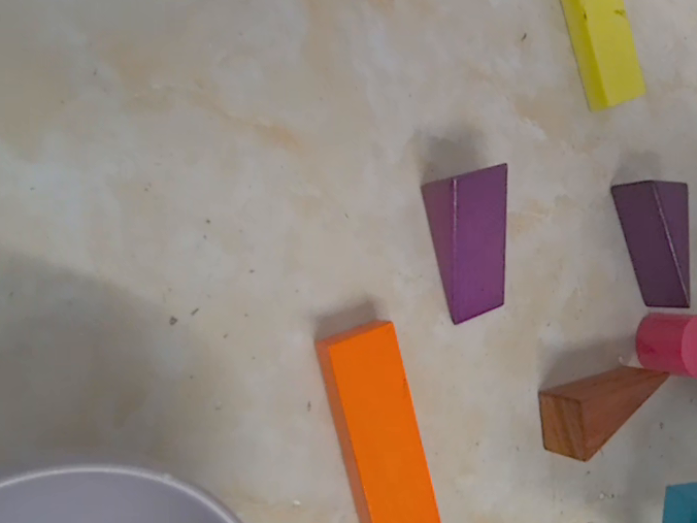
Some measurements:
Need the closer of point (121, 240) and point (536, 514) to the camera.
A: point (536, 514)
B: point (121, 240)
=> B
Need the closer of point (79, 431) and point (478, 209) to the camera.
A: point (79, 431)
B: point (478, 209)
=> A
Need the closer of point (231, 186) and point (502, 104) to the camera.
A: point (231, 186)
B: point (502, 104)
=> A
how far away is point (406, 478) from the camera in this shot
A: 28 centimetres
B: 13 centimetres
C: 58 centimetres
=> A
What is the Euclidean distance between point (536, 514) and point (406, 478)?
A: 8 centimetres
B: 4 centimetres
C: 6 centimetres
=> A
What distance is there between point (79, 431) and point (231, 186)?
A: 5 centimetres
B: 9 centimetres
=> B
